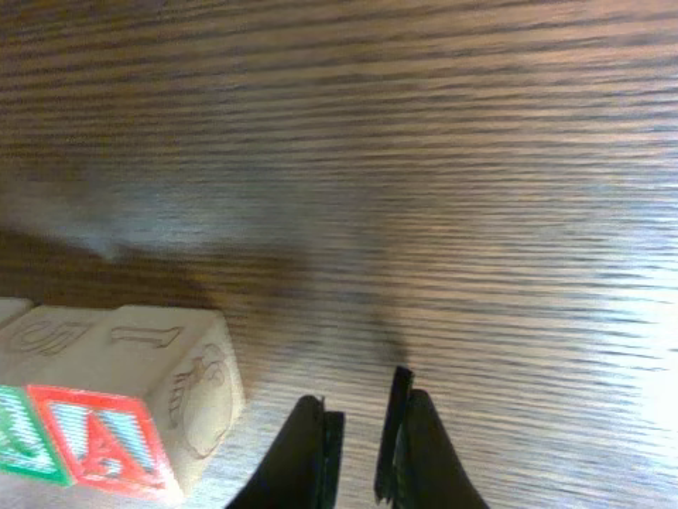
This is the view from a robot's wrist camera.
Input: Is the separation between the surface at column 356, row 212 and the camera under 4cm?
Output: no
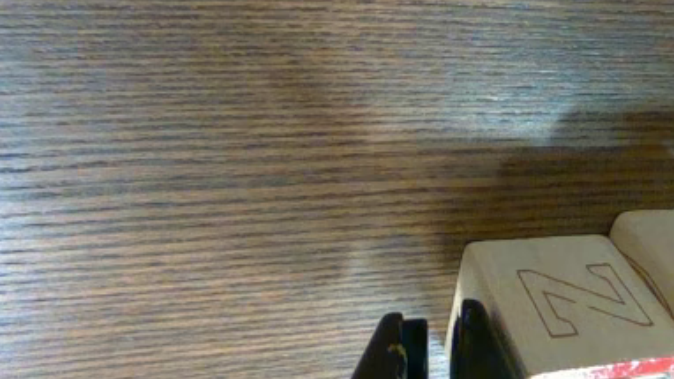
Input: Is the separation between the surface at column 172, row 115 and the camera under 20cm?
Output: yes
